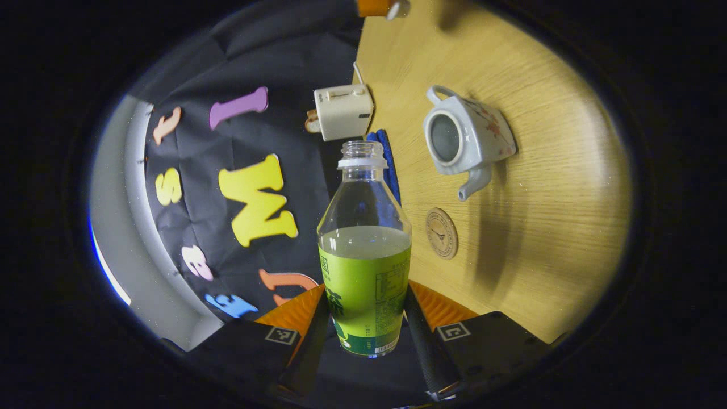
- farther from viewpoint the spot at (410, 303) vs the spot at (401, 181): spot at (401, 181)
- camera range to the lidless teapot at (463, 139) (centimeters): 10
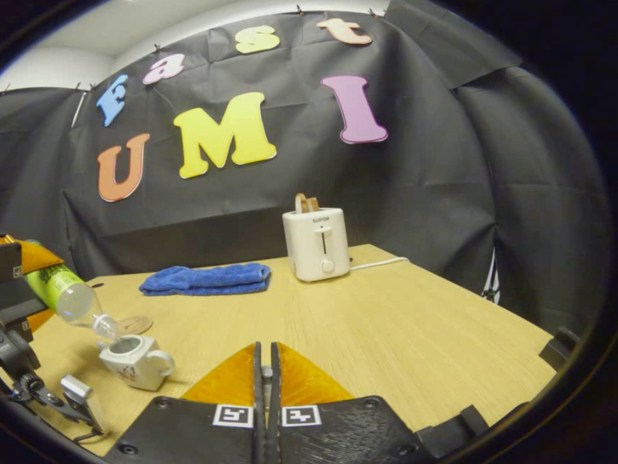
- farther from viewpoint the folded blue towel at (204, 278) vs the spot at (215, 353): folded blue towel at (204, 278)
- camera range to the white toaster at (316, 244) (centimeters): 47
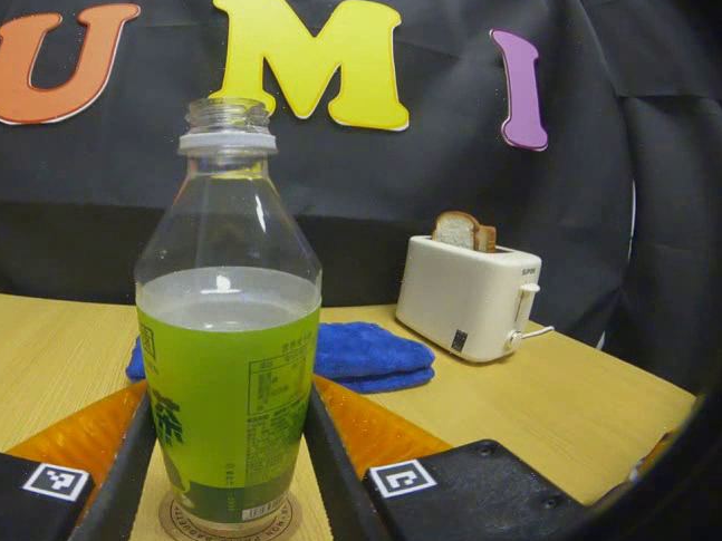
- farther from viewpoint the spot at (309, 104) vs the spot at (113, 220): spot at (309, 104)
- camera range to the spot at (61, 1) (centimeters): 28
